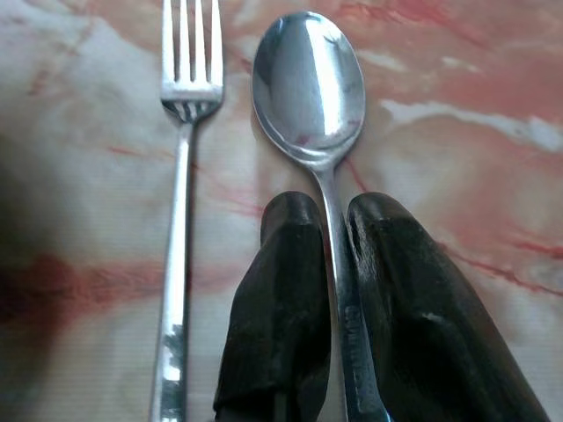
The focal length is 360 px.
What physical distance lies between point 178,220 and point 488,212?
105 mm

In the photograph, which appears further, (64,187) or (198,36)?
(198,36)

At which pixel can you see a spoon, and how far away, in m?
(310,79), 0.132 m

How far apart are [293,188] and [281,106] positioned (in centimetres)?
3.4

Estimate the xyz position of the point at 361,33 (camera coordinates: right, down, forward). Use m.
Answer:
(0.036, -0.079, 0.156)

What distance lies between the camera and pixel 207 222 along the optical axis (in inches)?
4.39

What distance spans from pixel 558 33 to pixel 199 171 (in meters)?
0.191

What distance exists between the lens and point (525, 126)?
5.63 inches

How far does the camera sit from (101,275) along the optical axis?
0.102 meters

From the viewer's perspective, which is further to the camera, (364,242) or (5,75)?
(5,75)

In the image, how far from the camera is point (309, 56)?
0.439 feet

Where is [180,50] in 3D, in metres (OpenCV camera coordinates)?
(-0.041, -0.064, 0.141)

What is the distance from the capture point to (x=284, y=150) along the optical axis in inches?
4.87

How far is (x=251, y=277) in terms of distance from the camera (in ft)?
0.250

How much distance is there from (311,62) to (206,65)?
4.1cm

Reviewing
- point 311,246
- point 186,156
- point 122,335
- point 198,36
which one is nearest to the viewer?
point 311,246

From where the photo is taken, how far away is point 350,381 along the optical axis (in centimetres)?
8.8

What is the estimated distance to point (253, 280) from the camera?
2.83 inches
